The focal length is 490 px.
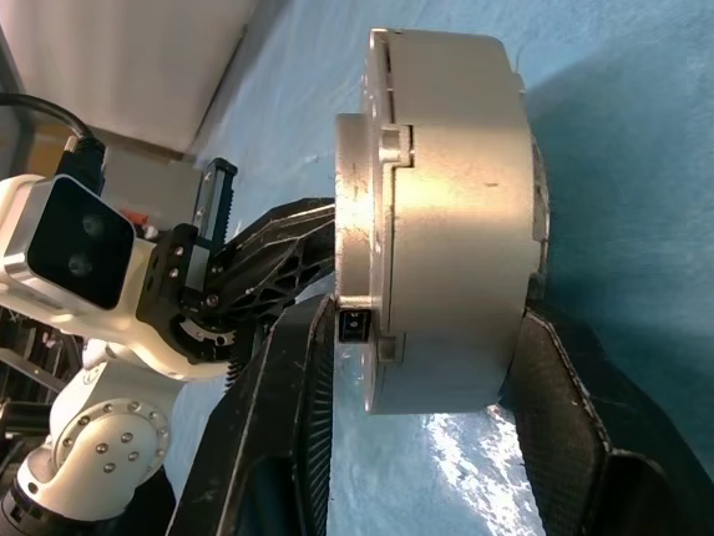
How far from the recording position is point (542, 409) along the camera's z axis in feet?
0.243

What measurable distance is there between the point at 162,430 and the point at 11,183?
15.2 centimetres

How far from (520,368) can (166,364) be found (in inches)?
6.00

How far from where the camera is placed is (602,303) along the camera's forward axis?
0.109m

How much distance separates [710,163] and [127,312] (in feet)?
0.618

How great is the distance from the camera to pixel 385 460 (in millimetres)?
173

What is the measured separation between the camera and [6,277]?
15.3 centimetres

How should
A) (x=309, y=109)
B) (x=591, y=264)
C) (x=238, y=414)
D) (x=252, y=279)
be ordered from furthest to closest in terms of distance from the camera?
(x=309, y=109)
(x=252, y=279)
(x=591, y=264)
(x=238, y=414)

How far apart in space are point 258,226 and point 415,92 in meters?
0.102

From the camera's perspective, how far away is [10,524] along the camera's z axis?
250mm

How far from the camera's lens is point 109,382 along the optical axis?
24.6cm

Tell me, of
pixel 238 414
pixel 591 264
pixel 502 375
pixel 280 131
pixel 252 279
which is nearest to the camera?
pixel 238 414

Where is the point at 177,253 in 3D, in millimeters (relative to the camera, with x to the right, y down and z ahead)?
(-69, -5, 191)

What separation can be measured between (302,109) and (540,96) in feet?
0.841

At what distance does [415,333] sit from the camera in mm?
86

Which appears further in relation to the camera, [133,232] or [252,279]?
[133,232]

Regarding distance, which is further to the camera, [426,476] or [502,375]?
[426,476]

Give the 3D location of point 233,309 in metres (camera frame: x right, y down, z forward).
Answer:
(-0.046, 0.016, 0.186)

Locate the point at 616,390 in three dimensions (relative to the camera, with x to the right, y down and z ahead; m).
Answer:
(0.035, 0.017, 0.065)

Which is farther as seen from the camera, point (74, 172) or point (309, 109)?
point (309, 109)

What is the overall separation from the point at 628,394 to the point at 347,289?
50 mm

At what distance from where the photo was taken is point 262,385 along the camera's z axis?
0.069m

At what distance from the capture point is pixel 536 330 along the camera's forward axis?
0.259 feet
